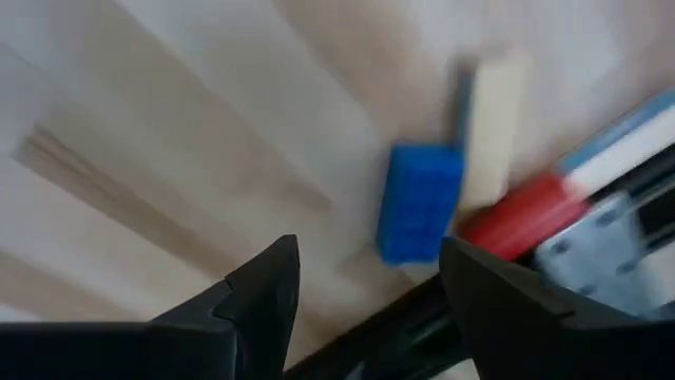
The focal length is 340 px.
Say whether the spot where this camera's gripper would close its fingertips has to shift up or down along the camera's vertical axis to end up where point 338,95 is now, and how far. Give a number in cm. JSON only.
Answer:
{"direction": "up", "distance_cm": 6.3}

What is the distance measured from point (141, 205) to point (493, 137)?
180 mm

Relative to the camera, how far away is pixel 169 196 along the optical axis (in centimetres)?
17.5

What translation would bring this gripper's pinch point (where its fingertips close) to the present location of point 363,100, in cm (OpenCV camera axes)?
(0.0, -6.2, 5.4)

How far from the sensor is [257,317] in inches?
2.67

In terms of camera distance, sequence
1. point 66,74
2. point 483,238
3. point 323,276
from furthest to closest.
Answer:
1. point 323,276
2. point 483,238
3. point 66,74

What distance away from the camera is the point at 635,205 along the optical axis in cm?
19.9

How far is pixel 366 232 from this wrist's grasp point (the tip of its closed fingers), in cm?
9.9

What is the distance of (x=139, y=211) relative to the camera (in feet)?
0.583

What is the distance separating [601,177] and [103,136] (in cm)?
25.7

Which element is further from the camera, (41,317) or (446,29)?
(41,317)

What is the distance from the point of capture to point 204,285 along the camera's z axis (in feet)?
0.697

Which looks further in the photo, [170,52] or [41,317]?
[41,317]

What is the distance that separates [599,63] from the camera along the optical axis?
6.69 inches

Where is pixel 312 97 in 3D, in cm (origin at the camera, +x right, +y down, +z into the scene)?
(-1.3, -4.3, 15.8)

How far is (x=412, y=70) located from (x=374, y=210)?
8.0cm

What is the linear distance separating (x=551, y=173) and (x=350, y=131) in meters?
0.118

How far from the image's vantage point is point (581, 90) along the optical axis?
6.93 inches

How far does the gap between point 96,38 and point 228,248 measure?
11.8 cm

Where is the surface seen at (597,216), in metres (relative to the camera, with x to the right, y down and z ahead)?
(0.144, 0.014, 0.191)

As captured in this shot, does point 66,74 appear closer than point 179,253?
Yes

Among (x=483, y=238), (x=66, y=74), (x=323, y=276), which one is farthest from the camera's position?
(x=323, y=276)

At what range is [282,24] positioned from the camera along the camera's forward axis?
0.140 m

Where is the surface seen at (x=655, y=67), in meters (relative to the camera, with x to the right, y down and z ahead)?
(0.161, -0.064, 0.175)

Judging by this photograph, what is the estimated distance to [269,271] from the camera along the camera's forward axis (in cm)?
7.9

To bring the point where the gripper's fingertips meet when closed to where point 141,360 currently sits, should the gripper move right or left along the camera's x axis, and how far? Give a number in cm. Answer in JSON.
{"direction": "left", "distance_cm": 3.2}

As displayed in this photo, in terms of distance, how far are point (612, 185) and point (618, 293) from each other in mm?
90
